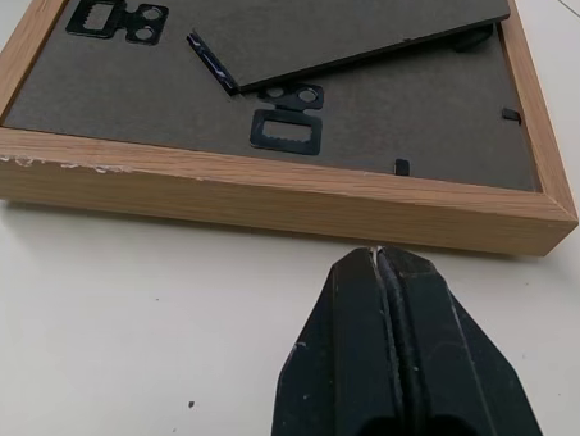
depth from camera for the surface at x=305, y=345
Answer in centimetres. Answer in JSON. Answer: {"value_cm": 7}
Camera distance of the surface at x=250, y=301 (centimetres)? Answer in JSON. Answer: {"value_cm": 14}
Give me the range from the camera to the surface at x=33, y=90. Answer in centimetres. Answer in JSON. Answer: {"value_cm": 14}
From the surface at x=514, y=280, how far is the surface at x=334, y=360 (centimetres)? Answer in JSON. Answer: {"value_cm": 11}
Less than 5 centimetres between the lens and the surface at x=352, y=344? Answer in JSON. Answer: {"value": false}
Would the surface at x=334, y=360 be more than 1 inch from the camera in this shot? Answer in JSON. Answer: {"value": true}
